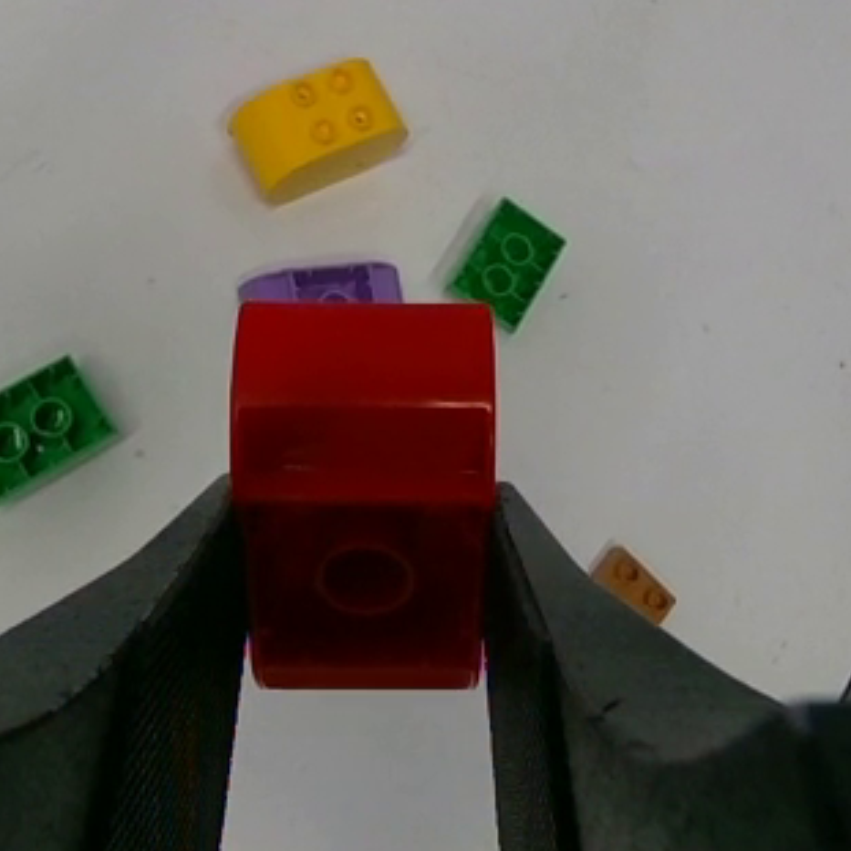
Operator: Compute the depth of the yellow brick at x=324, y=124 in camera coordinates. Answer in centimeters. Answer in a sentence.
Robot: The camera is separated from the yellow brick at x=324, y=124 by 39.1 cm.
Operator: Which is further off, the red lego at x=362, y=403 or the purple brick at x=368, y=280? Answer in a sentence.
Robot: Of the red lego at x=362, y=403 and the purple brick at x=368, y=280, the more remote from the camera is the purple brick.
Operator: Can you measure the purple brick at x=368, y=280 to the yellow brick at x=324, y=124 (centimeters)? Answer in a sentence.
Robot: The Euclidean distance from the purple brick at x=368, y=280 to the yellow brick at x=324, y=124 measures 5.9 cm.
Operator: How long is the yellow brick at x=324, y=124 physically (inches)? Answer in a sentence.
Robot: The estimate for the length of the yellow brick at x=324, y=124 is 2.3 in.
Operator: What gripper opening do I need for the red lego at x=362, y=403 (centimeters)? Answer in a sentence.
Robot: The real width of the red lego at x=362, y=403 is roughly 3.1 cm.
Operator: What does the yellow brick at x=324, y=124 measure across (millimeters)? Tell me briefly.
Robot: Width-wise, the yellow brick at x=324, y=124 comes in at 39 mm.
